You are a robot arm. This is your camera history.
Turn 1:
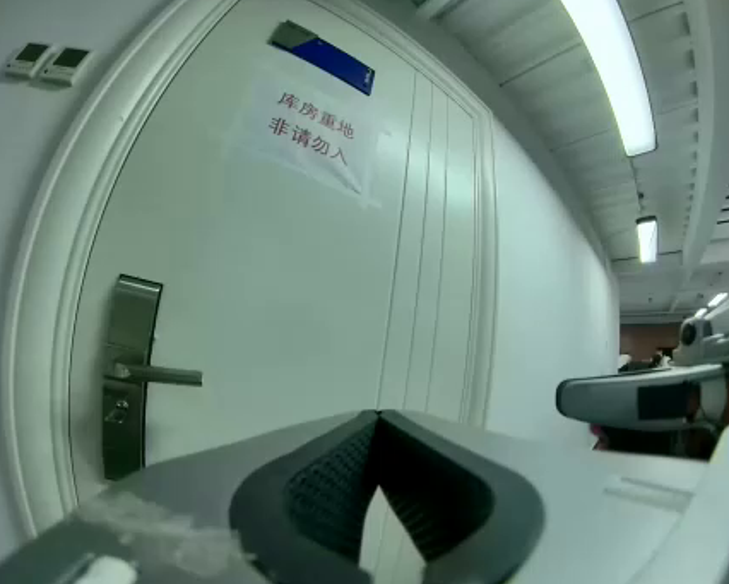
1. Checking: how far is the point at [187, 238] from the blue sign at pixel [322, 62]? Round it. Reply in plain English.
The distance is about 0.55 m.
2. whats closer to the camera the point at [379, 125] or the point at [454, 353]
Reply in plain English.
It looks like the point at [379, 125] is nearer.
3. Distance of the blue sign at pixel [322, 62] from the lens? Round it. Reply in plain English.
Looks like 0.51 m.
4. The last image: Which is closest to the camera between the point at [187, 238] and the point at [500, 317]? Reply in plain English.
Going with the point at [187, 238].
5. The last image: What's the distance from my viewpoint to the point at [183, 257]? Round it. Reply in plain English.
It's about 0.37 m away.
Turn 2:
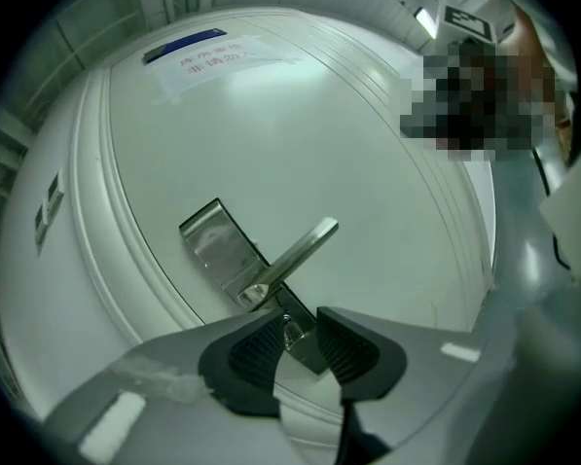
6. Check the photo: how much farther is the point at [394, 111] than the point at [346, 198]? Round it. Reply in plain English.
Something like 0.05 m.
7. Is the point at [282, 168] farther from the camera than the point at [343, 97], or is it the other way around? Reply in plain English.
The point at [343, 97] is the farther one.
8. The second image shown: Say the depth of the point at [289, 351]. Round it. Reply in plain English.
0.19 m.
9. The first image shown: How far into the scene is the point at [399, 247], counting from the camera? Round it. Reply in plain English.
About 0.61 m.
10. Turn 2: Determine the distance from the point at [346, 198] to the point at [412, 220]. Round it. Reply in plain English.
It comes to 0.18 m.
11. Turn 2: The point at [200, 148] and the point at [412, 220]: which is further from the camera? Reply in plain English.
Farther: the point at [412, 220]
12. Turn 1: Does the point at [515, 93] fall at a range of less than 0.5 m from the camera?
No.
